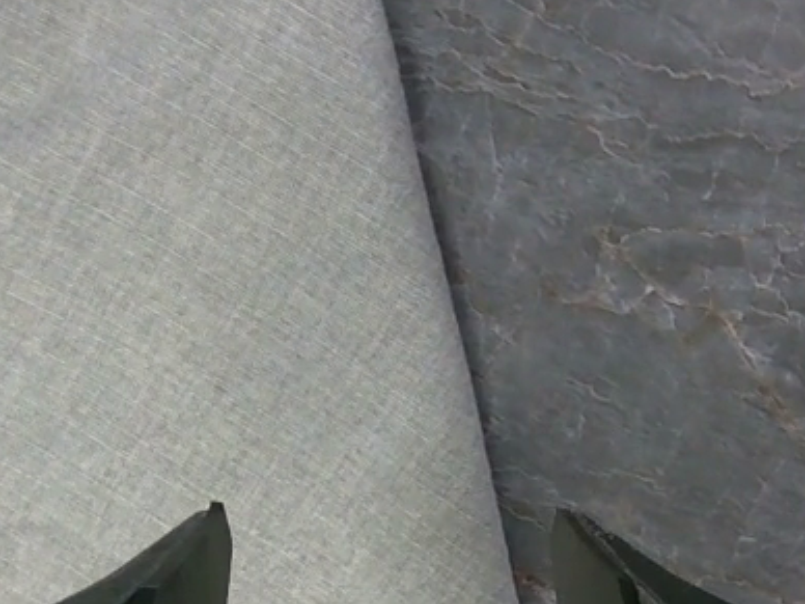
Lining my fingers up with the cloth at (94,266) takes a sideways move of 83 millimeters to the left.
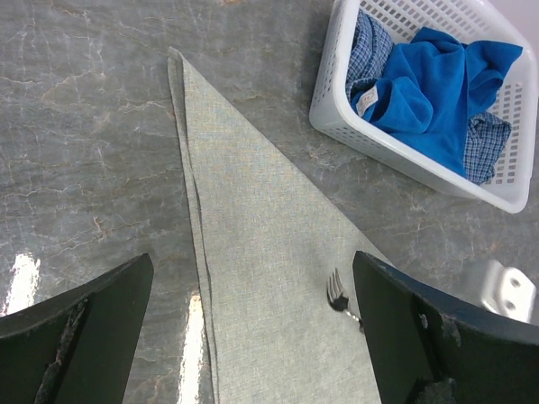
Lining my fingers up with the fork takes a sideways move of 103 millimeters to the right.
